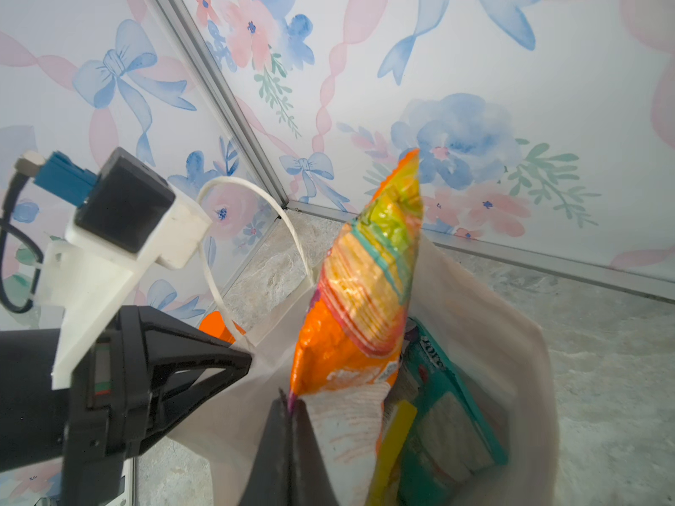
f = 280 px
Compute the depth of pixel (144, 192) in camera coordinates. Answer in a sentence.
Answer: In camera coordinates, pixel (144, 192) has a depth of 10.3 centimeters.
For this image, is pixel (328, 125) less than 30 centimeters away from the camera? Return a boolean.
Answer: false
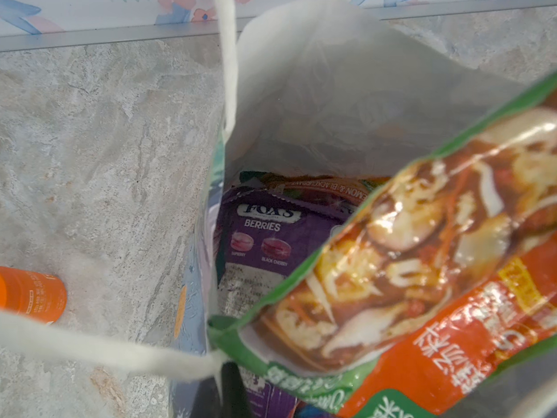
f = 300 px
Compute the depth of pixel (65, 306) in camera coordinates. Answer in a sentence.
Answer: In camera coordinates, pixel (65, 306) has a depth of 28.4 centimeters.
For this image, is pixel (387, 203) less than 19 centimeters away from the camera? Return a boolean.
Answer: true
